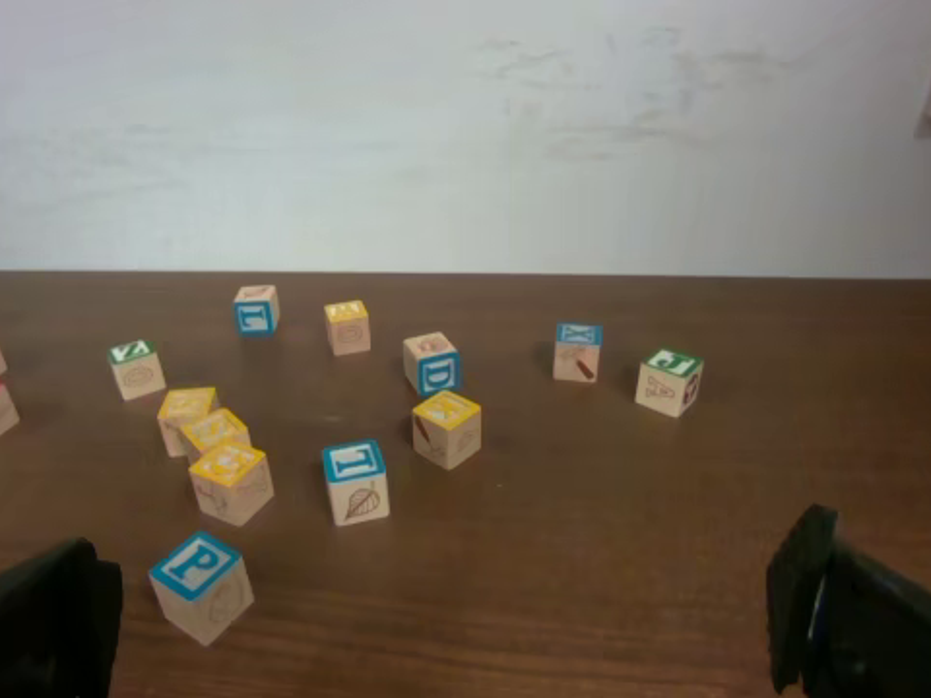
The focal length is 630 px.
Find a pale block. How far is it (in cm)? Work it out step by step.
Pixel: (198, 580)
Endpoints: (168, 619), (235, 552)
Apparent size = √((235 − 168)² + (619 − 552)²) = 95 px
Physical size ≈ 4.2 cm
Depth = focal length × physical size ÷ apparent size = 630 × 4.2 ÷ 95 = 27.9 cm
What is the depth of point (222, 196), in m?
0.621
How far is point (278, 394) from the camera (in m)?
0.449
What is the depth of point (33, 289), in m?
0.644
